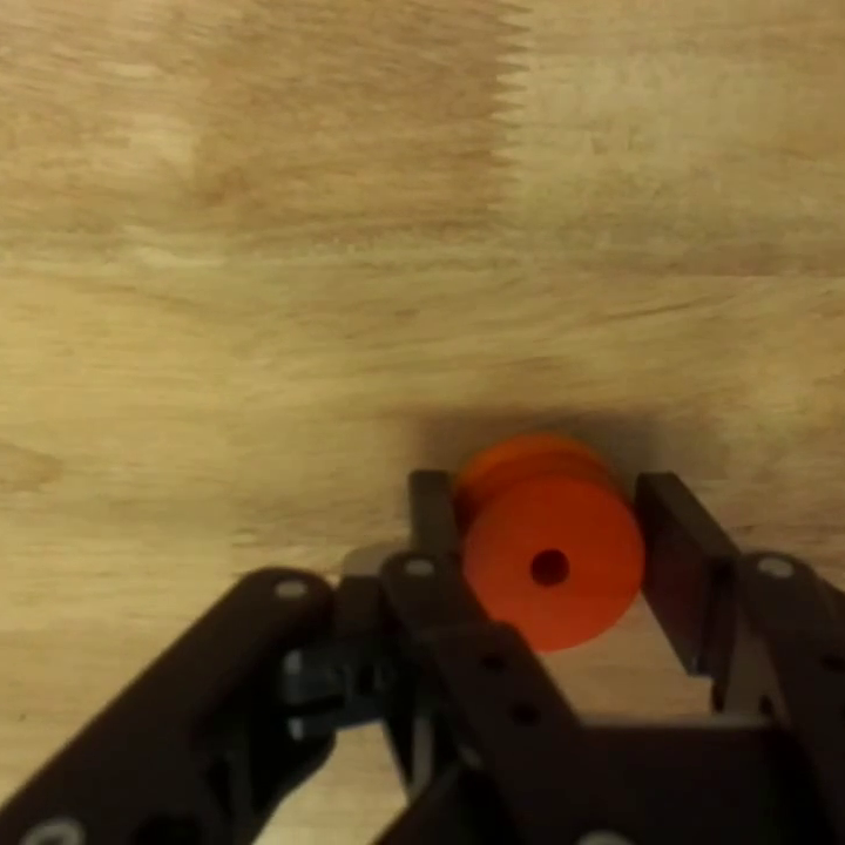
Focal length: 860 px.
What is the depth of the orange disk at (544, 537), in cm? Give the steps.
Actual size ≈ 3.9 cm
Opposite edges: (497, 446), (596, 636)
Size in the image = √((596 − 497)² + (636 − 446)²) = 214 px
Distance = focal length × actual size / size in the image = 860 × 3.9 / 214 = 15.7 cm
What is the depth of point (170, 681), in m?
0.099
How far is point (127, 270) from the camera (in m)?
0.159
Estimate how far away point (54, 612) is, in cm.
17.8
